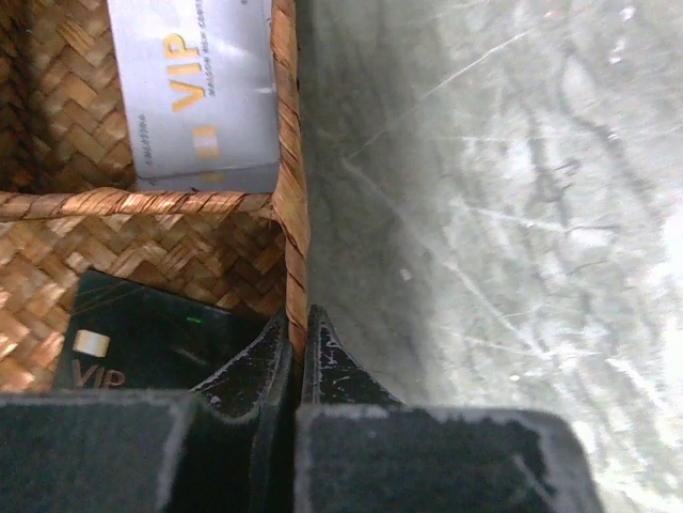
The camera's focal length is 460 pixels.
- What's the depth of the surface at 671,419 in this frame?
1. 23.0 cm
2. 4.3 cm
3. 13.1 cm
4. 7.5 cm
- 3.
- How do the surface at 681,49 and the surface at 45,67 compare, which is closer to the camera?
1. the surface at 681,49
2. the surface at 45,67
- 1.
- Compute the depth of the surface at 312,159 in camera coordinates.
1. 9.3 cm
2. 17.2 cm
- 2.
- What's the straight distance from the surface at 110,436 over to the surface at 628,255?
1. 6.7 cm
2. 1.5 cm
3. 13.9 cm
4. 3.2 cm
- 3.
